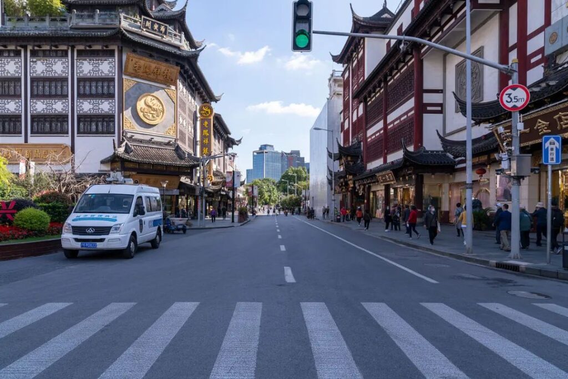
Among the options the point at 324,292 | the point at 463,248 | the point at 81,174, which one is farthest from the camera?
the point at 81,174

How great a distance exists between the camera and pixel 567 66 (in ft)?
53.1

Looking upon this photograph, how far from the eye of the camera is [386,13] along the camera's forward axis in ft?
161

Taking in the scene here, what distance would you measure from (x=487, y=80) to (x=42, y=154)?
35.7 metres

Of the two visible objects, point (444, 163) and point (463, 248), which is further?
point (444, 163)

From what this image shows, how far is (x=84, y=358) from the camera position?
4590 millimetres

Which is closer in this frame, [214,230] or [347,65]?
[214,230]

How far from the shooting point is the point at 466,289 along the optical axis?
877 cm

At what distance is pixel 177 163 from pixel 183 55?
34.6ft

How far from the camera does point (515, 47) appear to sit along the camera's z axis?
819 inches

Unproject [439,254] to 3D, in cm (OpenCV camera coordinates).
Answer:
(559, 234, 1577)

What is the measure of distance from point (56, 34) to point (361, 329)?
40.9 meters

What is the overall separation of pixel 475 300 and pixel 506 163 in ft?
22.1

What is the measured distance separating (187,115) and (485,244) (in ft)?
120

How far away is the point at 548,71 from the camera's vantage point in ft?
56.8

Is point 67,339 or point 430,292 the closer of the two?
point 67,339

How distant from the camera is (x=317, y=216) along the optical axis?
250 feet

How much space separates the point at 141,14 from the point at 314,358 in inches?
1746

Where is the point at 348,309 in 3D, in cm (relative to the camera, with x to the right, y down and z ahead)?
(100, 188, 684)

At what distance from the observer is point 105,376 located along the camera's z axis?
4.08 meters

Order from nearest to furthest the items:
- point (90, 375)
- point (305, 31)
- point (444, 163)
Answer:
point (90, 375) < point (305, 31) < point (444, 163)

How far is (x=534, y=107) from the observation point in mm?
16750

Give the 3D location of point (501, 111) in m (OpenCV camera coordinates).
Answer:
(9.01, -3.21, 18.09)
